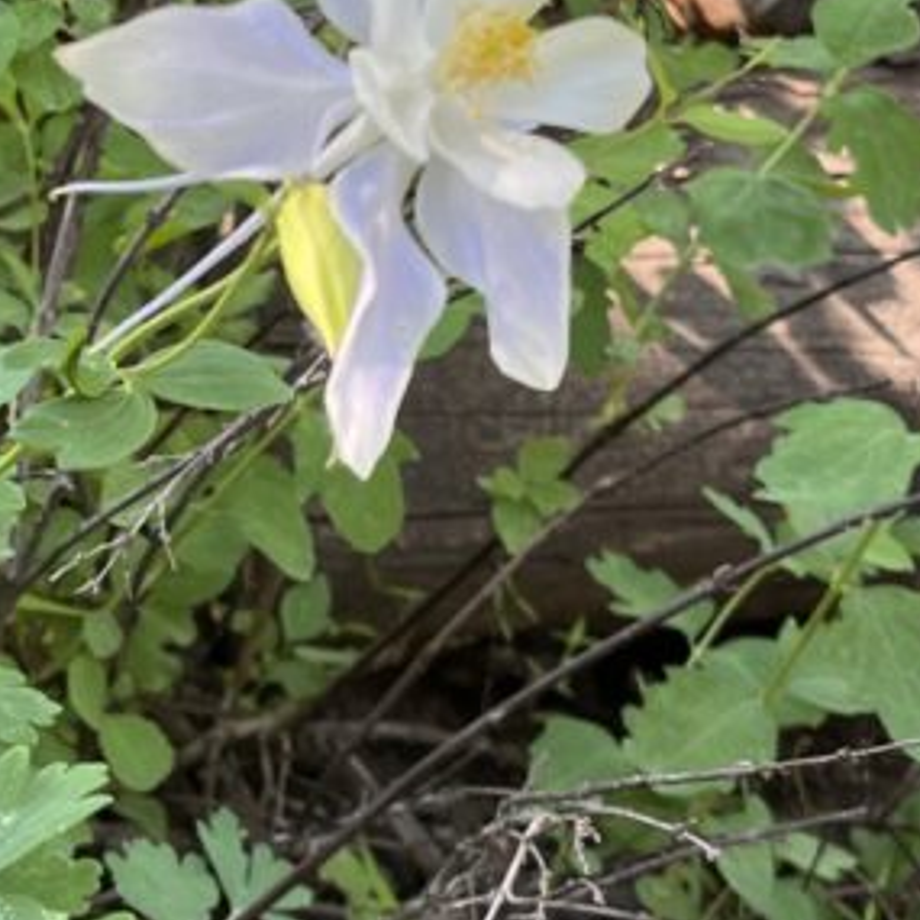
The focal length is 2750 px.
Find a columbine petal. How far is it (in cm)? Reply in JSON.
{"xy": [379, 311], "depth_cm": 30.9}
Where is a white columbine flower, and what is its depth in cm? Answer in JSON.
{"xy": [392, 117], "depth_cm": 30.2}
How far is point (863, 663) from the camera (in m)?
0.488
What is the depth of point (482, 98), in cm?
31.1
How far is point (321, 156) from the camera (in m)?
0.306
